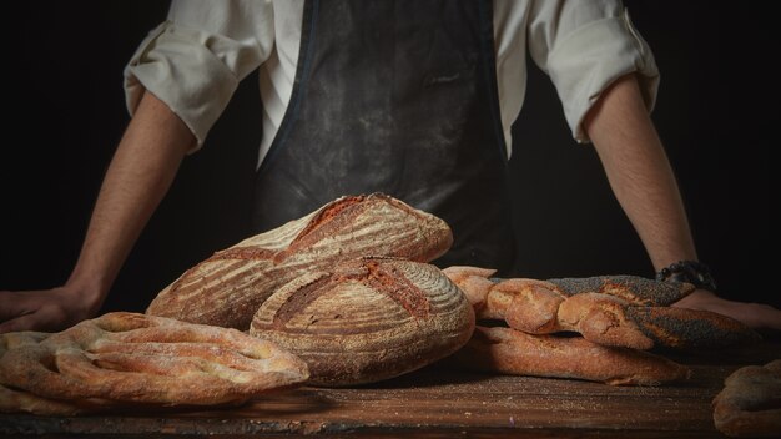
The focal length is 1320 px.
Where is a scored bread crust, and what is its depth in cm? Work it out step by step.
Position in the image: (298, 256)
Endpoints: (146, 311), (428, 213)
Span in pixels = sqrt((428 - 146)^2 + (311 - 213)^2) = 299 px
Real span: about 30.0 cm
Distance from the camera = focal length * real span / span in pixels = 1320 * 30.0 / 299 = 132.4 cm
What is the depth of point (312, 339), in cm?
119.5
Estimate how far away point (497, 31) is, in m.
1.815
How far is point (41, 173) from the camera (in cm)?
188.9
